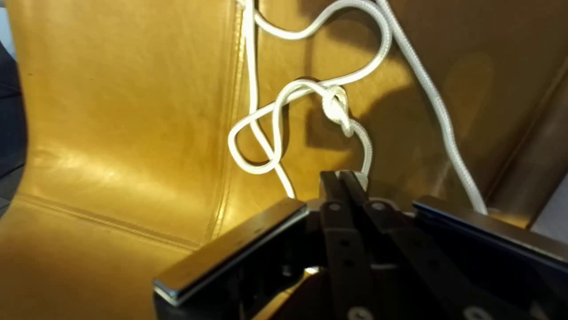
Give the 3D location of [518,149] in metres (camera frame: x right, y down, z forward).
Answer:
(0.162, -0.008, 0.224)

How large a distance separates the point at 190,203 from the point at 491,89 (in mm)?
268

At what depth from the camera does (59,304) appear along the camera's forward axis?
27.7 centimetres

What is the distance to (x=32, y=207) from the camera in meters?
0.336

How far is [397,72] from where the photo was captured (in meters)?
0.230

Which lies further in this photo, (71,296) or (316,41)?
(71,296)

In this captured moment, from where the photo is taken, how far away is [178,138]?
0.303 meters

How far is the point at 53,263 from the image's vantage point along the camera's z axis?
0.302m

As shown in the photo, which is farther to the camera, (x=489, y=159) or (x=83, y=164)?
(x=83, y=164)

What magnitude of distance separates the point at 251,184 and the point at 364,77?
13.5 centimetres

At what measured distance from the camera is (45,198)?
0.340 m

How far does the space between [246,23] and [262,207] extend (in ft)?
0.518

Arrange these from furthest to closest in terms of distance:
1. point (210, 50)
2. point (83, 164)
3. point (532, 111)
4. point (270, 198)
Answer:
point (83, 164)
point (270, 198)
point (210, 50)
point (532, 111)

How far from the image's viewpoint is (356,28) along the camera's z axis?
0.230 metres

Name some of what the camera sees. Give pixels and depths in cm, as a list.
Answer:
- knot (333, 107): 24.3 cm

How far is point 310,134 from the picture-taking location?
0.869ft

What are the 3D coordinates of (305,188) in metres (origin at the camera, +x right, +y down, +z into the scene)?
(0.019, 0.025, 0.282)

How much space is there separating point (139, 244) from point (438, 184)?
0.282m
